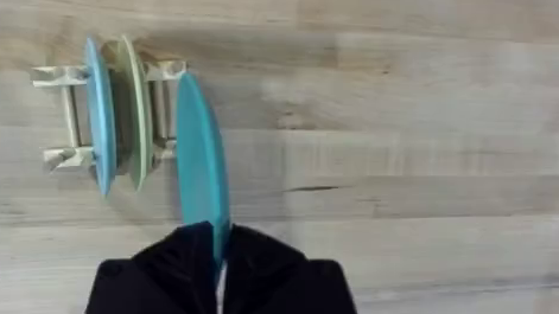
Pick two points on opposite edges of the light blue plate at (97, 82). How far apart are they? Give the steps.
Real size ≈ 10.0 cm
Opposite edges: (92, 39), (109, 188)
Size in the image = sqrt((109 - 92)^2 + (188 - 39)^2) = 150 px
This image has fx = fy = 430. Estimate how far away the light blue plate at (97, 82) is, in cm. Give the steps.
Depth = focal length * real size / size in the image = 430 * 10.0 / 150 = 28.7 cm
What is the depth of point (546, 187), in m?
0.484
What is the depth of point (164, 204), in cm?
41.1
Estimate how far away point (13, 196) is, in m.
0.385
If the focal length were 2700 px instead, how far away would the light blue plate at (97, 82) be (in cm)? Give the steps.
Depth = focal length * real size / size in the image = 2700 * 10.0 / 150 = 180.0 cm
